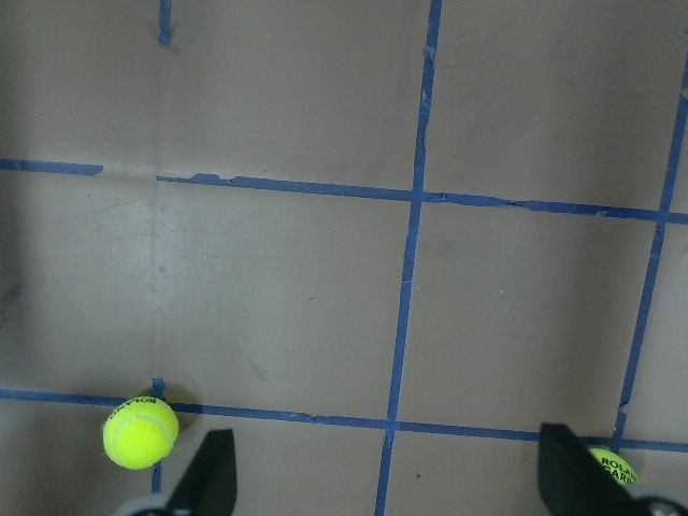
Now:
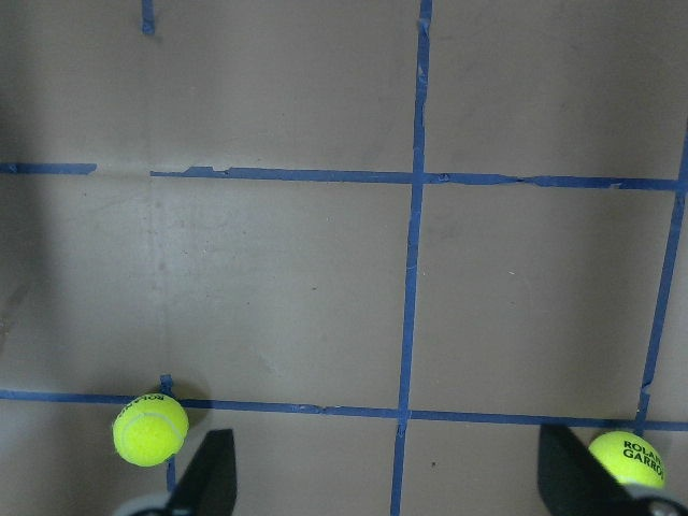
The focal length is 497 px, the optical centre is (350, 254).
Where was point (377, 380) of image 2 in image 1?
[368, 390]
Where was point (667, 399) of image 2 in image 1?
[642, 419]
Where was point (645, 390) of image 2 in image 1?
[622, 410]
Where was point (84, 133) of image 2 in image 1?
[92, 135]
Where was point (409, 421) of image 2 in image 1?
[396, 433]
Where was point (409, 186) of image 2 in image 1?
[407, 203]
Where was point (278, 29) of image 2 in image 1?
[291, 47]
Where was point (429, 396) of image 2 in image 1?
[417, 408]
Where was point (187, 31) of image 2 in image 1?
[202, 43]
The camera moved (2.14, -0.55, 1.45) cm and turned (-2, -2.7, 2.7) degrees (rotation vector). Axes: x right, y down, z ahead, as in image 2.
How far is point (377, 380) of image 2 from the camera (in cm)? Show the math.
Same point in image 1: (368, 390)
Lens distortion: small
With the camera's turn undone = (368, 390) rotated by (2, 2.7, -2.7) degrees = (397, 370)
Shift in x = 397 - 377 = 20 px
Pixels from centre = 397 - 350 = 47 px
Depth = (focal length * move right - pixels from centre * move ahead) / shift = (497 * 2.14 - 47 * 1.45) / 20 = (1063.58 - 68.15) / 20 = 995.43 / 20 = 49.8 cm
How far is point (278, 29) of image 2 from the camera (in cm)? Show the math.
Same point in image 1: (291, 47)
Lens distortion: small
With the camera's turn undone = (291, 47) rotated by (2, 2.7, -2.7) degrees = (304, 30)
Shift in x = 304 - 278 = 26 px
Pixels from centre = 304 - 350 = -46 px
Depth = (focal length * move right - pixels from centre * move ahead) / shift = (497 * 2.14 - (-46) * 1.45) / 26 = (1063.58 - (-66.7)) / 26 = 1130.28 / 26 = 43.5 cm
